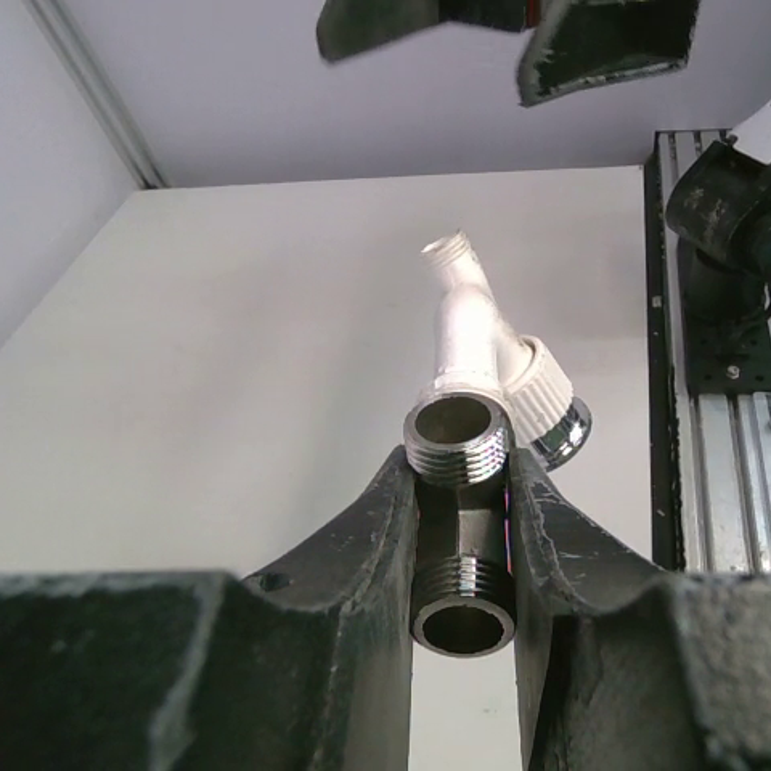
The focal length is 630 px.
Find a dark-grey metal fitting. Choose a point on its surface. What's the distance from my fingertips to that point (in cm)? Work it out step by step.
Where the fingertips would meet: pixel (464, 464), depth ≈ 14.9 cm
Dark-grey metal fitting: pixel (456, 434), depth ≈ 14.2 cm
Forward = object depth - fingertip depth = 14.2 - 14.9 = -0.7 cm
Right of the fingertips ≈ -0.2 cm
Down from the fingertips ≈ -0.8 cm
Total distance = √(forward² + right² + down²) = √((-0.7)² + (-0.2)² + (-0.8)²) = 1.1 cm
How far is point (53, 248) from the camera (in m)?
0.77
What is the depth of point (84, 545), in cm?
50.8
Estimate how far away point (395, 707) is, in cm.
9.4
